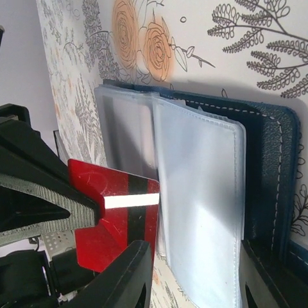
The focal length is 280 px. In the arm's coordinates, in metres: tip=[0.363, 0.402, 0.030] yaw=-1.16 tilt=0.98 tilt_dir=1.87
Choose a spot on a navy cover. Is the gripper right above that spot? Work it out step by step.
Navy cover: at (270, 167)
Going straight down, the gripper lands at: (223, 243)
Offset right in the image ≈ 0.016 m
Offset up in the image ≈ 0.034 m
Image right, in the arm's axes = (cos(yaw), sin(yaw)) = (cos(-1.16), sin(-1.16)) = (0.399, -0.917)
Image up, in the arm's axes = (-sin(yaw), cos(yaw)) = (0.917, 0.399)
Move = offset right × image right + offset up × image up = 0.016 × (0.399, -0.917) + 0.034 × (0.917, 0.399) = (0.038, -0.001) m
Target = tip + move = (0.363, 0.402) + (0.038, -0.001) = (0.401, 0.401) m
Length of the move = √(0.038² + (-0.001)²) = 0.038 m
Lined up (within 0.02 m)? 0.038 ≥ 0.02, so no
